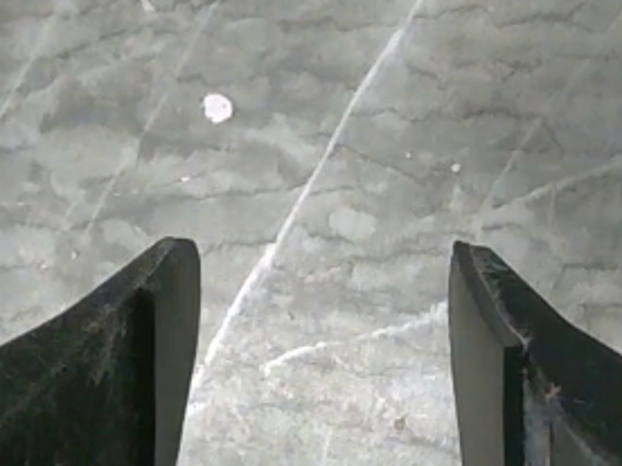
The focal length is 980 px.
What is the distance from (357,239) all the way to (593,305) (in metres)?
0.05

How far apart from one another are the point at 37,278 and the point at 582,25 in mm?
140

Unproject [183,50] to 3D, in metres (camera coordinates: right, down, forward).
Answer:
(-0.028, -0.041, 0.217)

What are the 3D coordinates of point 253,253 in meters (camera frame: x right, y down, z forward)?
(-0.012, 0.004, 0.217)

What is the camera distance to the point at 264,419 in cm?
22.2

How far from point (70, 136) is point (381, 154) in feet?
0.25

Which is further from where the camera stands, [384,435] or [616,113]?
[384,435]

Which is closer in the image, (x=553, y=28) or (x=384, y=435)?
(x=553, y=28)

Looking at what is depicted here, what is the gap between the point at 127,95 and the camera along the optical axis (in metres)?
0.22

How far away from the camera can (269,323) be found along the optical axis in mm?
218

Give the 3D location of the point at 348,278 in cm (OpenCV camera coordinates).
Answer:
(0.8, 0.9, 21.0)

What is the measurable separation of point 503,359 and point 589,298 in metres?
0.10

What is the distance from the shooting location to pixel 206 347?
225mm

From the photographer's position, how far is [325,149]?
8.18 inches

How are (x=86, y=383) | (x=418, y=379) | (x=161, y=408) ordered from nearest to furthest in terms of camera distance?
(x=86, y=383)
(x=161, y=408)
(x=418, y=379)

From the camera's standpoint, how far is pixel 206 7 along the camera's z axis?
21.4cm

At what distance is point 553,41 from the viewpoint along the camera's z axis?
0.19 m

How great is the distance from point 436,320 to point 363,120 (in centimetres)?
4.4

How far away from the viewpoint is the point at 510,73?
0.624 ft

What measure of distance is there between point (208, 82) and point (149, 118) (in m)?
0.02

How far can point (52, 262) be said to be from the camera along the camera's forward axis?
23.9cm

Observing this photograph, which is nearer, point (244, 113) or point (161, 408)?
point (161, 408)

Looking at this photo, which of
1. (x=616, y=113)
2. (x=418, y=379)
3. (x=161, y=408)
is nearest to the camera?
(x=161, y=408)
